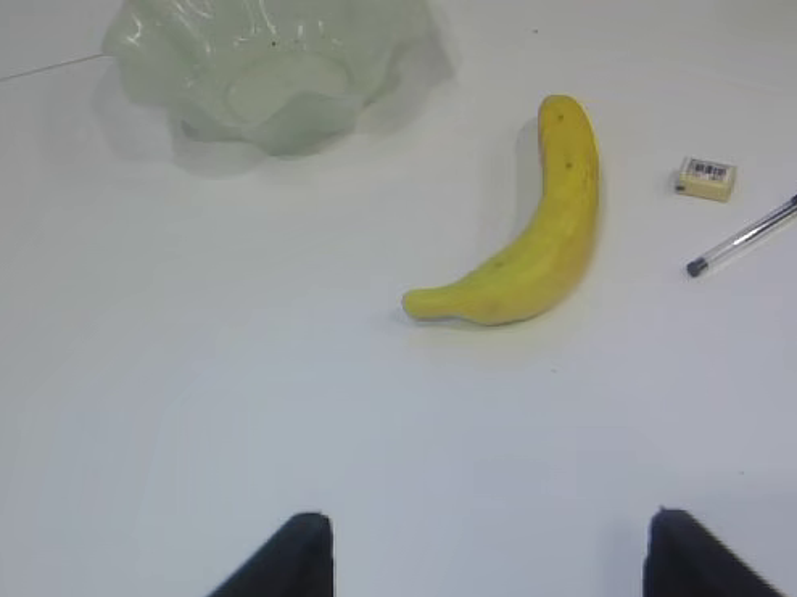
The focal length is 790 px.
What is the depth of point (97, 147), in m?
0.552
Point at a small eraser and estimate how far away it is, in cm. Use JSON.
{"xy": [707, 177], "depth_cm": 47.7}
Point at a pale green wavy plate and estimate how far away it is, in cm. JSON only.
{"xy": [168, 73], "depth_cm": 58.6}
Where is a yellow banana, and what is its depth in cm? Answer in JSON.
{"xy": [530, 234], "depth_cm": 42.7}
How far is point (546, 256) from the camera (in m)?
0.416
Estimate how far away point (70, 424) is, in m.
0.414
